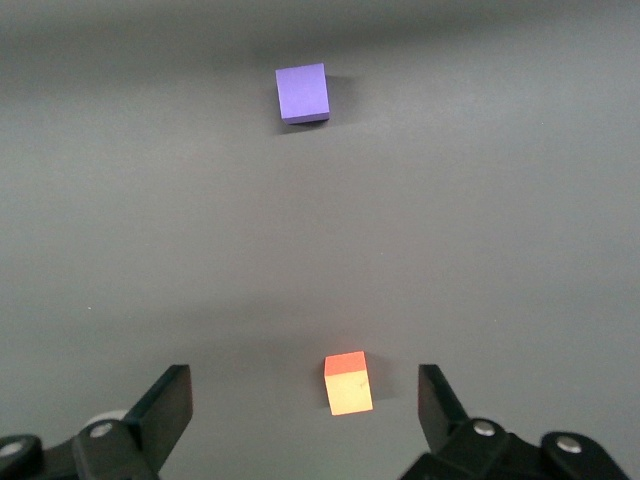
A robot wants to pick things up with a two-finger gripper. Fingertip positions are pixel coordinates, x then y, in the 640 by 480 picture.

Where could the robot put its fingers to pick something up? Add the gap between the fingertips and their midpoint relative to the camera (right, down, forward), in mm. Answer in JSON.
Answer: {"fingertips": [[274, 101], [334, 92]], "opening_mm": 82, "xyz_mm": [-24, -192, 514]}

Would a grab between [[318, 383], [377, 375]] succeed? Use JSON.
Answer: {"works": true}

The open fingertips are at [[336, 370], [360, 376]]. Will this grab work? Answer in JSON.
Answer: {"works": false, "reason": "too_narrow"}

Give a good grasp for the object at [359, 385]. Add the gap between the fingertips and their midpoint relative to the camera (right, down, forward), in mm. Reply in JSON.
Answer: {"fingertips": [[321, 385], [375, 377]], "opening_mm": 80, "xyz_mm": [38, 208, 574]}

